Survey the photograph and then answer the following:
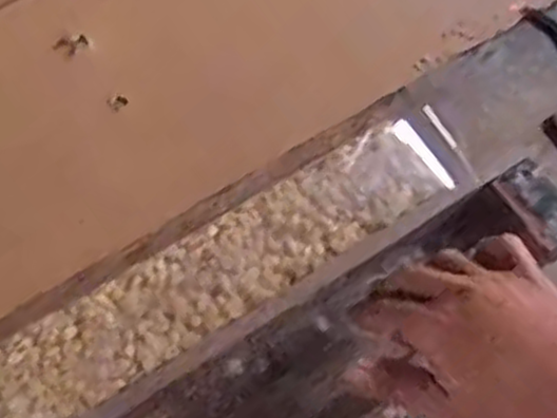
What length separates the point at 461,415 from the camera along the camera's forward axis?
420 mm

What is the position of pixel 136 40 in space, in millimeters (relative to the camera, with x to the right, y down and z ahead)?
(-119, -141, 684)

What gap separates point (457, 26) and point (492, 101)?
4.19 inches

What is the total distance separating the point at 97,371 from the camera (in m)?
0.486

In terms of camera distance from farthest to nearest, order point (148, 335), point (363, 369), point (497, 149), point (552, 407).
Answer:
point (497, 149) → point (148, 335) → point (363, 369) → point (552, 407)

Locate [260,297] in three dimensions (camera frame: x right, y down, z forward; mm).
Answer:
(-12, 55, 514)

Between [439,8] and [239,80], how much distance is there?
181 millimetres

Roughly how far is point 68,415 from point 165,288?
0.095 meters

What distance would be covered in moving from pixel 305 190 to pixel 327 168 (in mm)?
23

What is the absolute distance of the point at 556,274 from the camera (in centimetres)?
59.1

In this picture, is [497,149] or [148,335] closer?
[148,335]

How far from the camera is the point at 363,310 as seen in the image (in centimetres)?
50.6

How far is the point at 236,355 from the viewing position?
1.753 feet

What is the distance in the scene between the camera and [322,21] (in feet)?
2.293

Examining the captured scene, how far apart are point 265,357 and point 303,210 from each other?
9.8 centimetres

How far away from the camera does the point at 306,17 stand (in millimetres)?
698

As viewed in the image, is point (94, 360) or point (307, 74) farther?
point (307, 74)

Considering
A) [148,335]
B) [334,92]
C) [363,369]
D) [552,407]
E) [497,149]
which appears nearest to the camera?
[552,407]

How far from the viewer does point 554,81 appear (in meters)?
0.632

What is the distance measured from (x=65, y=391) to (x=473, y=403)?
230 millimetres

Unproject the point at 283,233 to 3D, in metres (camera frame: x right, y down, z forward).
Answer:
(0.003, 0.016, 0.535)

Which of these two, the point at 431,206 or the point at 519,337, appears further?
the point at 431,206

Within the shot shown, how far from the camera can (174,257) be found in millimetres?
519
